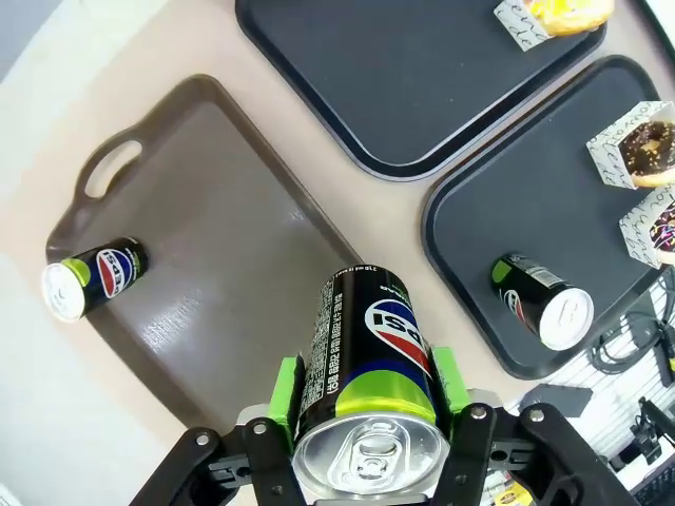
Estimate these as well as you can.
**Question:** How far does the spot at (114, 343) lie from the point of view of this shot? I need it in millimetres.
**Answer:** Estimated at 375 mm.

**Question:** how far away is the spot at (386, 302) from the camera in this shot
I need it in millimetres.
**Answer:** It's about 167 mm away.

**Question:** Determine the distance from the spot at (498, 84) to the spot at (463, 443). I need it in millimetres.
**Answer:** The distance is about 331 mm.

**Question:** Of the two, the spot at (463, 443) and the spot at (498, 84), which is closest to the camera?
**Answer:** That would be the spot at (463, 443).

